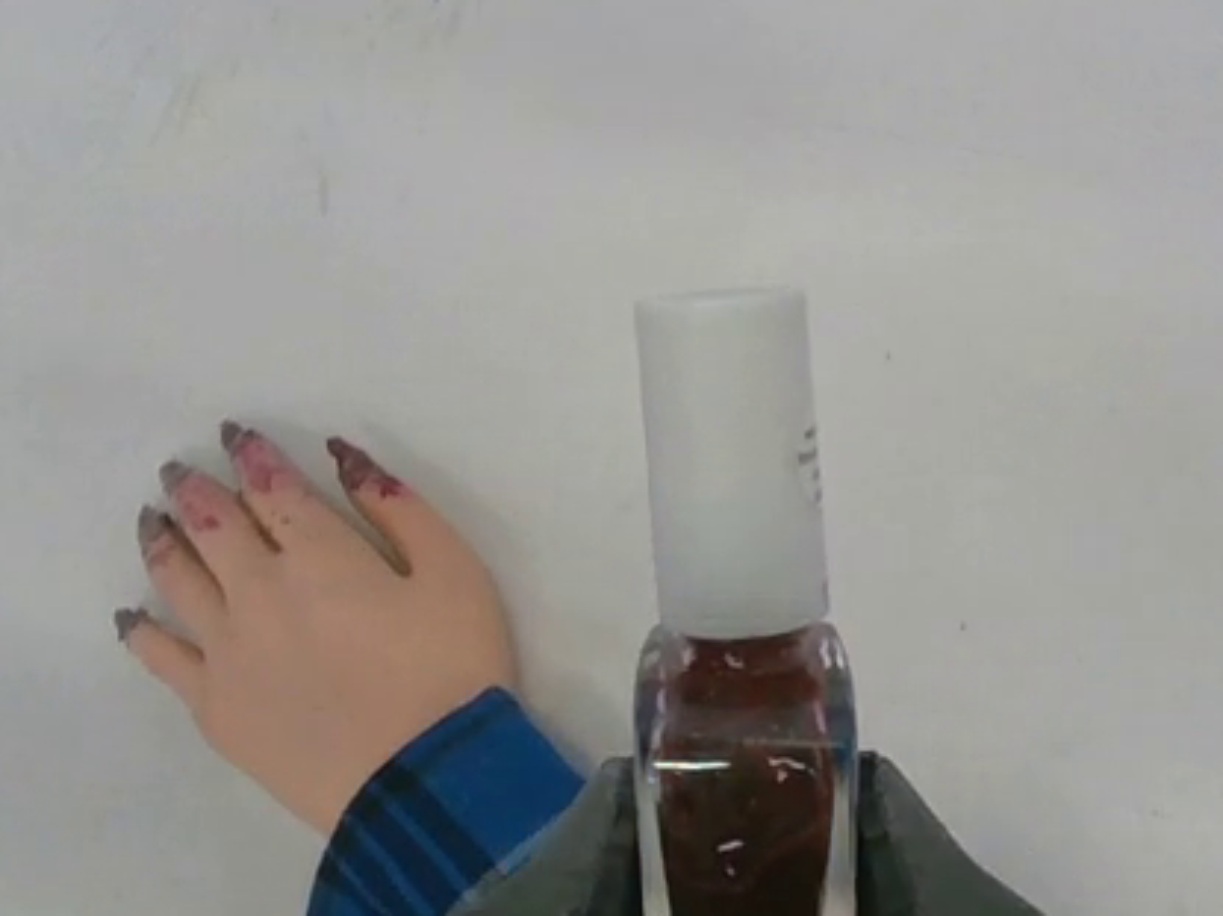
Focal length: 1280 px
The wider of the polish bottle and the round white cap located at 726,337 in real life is the polish bottle.
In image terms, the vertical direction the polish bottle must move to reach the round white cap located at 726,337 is up.
